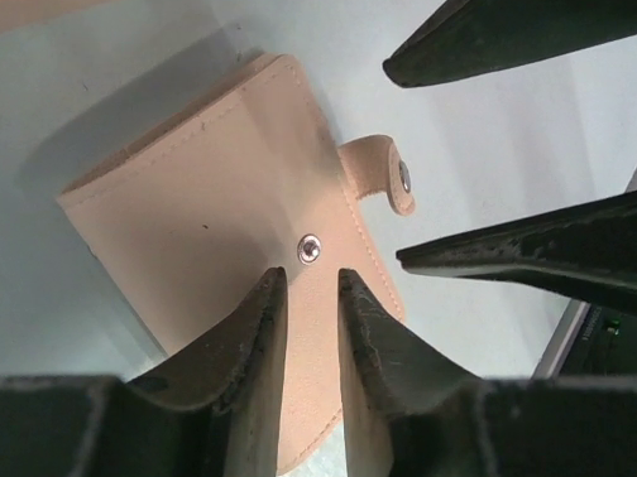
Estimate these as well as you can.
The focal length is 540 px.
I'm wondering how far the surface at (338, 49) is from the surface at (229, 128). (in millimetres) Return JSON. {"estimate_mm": 71}
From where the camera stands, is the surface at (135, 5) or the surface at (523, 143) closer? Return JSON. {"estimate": "surface at (135, 5)"}
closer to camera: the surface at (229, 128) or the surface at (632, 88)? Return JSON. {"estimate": "surface at (229, 128)"}
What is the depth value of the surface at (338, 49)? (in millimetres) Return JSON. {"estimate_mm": 187}
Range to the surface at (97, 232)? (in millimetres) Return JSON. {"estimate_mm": 121}
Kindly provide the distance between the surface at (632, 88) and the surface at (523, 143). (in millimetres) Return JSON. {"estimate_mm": 191}
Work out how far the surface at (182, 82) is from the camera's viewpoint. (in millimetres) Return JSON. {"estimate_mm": 146}
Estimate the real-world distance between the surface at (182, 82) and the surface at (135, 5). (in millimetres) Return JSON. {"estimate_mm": 22}
